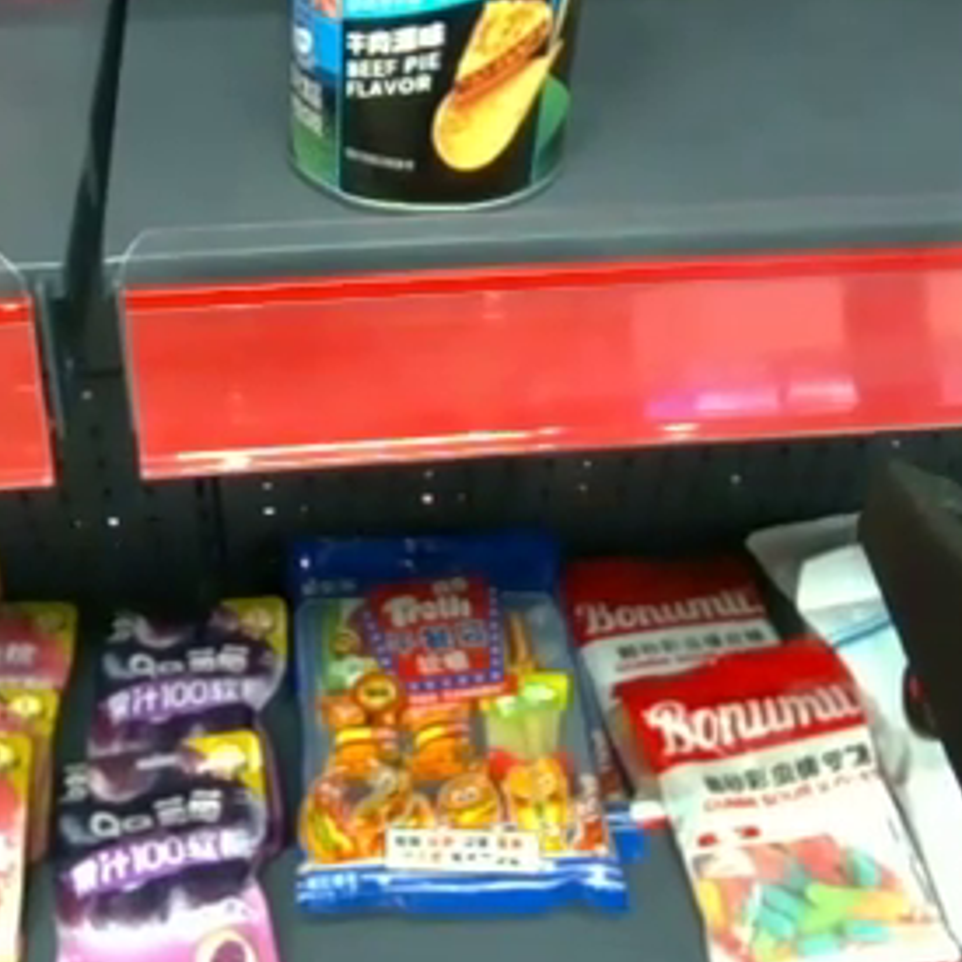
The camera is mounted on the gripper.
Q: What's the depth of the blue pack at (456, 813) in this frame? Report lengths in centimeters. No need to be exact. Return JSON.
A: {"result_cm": 58}
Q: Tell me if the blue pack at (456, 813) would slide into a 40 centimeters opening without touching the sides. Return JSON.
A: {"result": true}
